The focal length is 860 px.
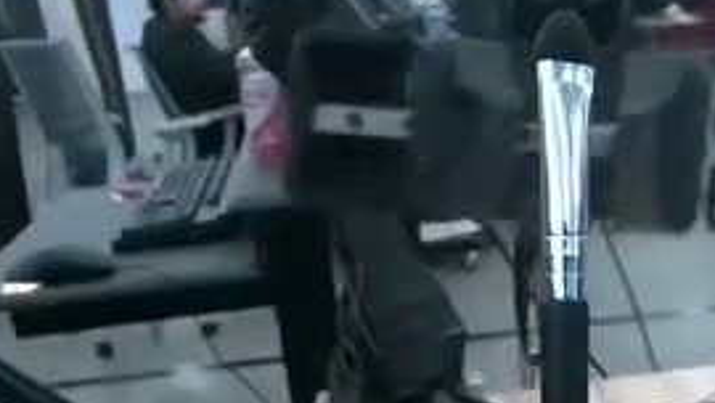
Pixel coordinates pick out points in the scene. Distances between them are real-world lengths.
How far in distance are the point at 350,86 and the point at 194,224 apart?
84.3cm

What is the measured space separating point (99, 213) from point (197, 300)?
0.320m

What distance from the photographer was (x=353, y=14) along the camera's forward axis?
1.741 feet

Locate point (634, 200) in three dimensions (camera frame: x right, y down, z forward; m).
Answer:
(0.091, -0.001, 0.277)

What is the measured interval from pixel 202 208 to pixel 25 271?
0.782 feet

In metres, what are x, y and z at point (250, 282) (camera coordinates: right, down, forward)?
(-0.122, 0.097, 1.034)

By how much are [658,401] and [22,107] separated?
3162 millimetres

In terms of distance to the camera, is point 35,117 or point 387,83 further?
point 35,117

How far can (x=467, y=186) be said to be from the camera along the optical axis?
0.298 metres

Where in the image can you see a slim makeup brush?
(560, 163)

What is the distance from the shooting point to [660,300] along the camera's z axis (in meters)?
3.116

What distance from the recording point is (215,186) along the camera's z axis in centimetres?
128.5

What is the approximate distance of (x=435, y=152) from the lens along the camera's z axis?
297 mm

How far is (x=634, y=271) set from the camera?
3.466 metres

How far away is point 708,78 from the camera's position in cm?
28.1

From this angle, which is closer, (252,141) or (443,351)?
(443,351)

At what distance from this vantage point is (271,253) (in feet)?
3.359

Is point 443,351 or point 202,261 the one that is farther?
point 202,261
